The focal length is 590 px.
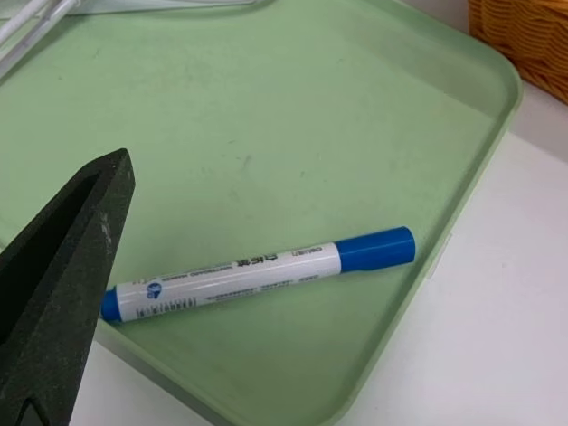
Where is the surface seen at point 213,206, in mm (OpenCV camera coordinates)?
(-35, -3, 296)

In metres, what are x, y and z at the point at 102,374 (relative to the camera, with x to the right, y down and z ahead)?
(-0.077, 0.068, 0.253)

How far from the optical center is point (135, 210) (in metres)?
0.292

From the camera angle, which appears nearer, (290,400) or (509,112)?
(290,400)

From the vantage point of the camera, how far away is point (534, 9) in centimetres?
29.8

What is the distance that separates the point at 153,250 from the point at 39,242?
7.45 inches

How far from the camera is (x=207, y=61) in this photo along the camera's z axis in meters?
0.344

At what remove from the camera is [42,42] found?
0.340 meters

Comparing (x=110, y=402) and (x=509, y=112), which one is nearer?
(x=110, y=402)

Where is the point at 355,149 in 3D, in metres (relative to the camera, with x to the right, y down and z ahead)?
(0.039, -0.035, 0.322)

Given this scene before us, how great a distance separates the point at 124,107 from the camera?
0.323 metres

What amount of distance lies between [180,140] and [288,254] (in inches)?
3.66

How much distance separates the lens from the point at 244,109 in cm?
32.9

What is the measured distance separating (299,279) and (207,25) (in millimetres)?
178

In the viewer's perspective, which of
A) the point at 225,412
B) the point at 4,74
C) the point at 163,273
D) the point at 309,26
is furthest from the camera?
the point at 309,26

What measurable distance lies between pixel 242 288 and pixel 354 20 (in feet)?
0.663

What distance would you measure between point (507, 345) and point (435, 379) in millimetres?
41

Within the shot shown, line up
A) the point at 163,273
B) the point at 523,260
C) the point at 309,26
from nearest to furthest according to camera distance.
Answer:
1. the point at 163,273
2. the point at 523,260
3. the point at 309,26

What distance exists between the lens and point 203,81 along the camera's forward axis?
0.336 metres

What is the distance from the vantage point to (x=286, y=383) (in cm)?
25.6

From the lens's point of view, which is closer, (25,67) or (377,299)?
(377,299)

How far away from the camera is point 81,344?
0.097 meters

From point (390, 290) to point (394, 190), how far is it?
5.8cm
